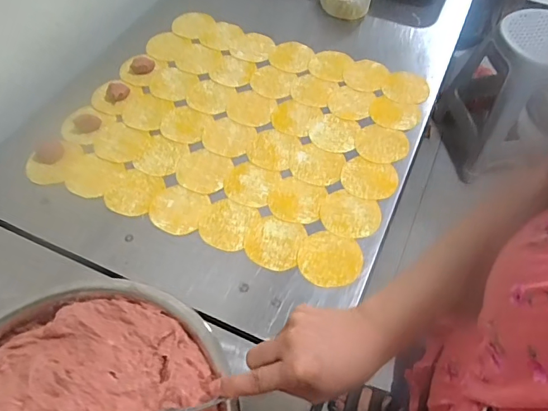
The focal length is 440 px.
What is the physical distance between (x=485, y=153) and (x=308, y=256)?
1.218 meters

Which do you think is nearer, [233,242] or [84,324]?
[84,324]

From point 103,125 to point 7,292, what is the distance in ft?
0.919

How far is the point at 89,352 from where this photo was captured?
427 millimetres

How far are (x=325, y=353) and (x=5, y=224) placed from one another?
1.678ft

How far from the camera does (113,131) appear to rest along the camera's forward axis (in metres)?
0.732

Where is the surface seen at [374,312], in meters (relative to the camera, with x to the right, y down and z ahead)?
(0.085, 0.089, 0.375)

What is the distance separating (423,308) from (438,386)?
0.060 m

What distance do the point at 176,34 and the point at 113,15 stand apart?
14.6 cm

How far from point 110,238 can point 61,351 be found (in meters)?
0.209

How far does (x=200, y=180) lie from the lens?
2.208 feet

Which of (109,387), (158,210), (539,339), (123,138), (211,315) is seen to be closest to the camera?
(539,339)

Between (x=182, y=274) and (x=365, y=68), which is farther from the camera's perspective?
(x=365, y=68)

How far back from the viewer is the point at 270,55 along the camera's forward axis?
806mm

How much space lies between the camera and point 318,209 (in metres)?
0.631

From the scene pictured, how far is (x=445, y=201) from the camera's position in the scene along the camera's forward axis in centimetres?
163.9

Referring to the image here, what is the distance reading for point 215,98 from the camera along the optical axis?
76.6 cm

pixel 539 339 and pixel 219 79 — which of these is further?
pixel 219 79

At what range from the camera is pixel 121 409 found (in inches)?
15.40

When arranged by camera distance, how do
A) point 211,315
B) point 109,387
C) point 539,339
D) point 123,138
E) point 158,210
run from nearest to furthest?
point 539,339
point 109,387
point 211,315
point 158,210
point 123,138

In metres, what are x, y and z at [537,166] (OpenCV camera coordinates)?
(0.976, -0.146, 1.572)

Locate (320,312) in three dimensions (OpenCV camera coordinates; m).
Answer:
(0.040, 0.088, 0.375)

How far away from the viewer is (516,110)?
140.2 centimetres
